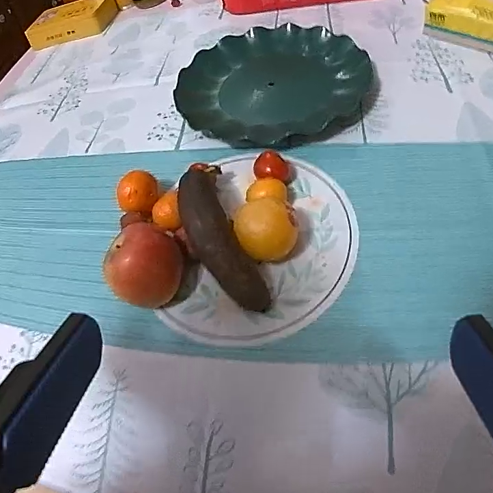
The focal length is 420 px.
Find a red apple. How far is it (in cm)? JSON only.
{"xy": [143, 260], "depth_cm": 31.1}
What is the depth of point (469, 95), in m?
0.46
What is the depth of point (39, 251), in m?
0.39
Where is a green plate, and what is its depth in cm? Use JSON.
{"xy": [265, 87], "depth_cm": 50.1}
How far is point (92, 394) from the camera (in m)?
0.29
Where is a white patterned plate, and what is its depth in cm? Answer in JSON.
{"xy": [314, 275], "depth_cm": 34.2}
